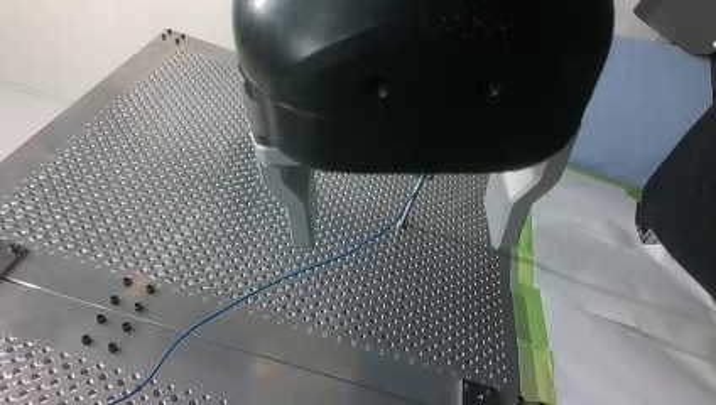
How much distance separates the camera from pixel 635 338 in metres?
0.838

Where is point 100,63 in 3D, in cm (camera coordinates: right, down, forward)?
(-89.1, -52.6, 174.4)

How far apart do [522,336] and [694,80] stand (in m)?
1.048

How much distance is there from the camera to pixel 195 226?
74.9cm

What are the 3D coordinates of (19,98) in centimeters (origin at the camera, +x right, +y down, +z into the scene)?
(-124.8, -43.4, 186.1)

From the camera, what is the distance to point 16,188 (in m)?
0.711

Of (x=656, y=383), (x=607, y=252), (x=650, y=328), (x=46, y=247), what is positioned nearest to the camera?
(x=46, y=247)

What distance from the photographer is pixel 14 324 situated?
1.872 ft

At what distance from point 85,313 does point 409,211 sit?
51.2 cm

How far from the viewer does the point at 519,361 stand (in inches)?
28.72

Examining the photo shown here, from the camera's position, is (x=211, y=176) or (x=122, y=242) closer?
(x=122, y=242)

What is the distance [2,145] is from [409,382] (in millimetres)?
1653

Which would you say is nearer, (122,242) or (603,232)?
(122,242)

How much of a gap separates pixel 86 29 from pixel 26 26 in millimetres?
234

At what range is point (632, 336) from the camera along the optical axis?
837 mm

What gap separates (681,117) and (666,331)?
2.360ft

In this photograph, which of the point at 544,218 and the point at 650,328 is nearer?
the point at 650,328

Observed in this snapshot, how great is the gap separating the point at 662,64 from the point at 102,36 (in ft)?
5.568

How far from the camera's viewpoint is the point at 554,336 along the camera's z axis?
78.5 centimetres

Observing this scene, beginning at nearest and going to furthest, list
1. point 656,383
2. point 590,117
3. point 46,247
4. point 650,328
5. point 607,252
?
point 46,247 < point 656,383 < point 650,328 < point 607,252 < point 590,117

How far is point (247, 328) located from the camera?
65.0 cm

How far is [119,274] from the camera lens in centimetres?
65.7

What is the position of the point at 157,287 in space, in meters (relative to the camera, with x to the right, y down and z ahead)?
(-0.263, 0.089, 0.657)
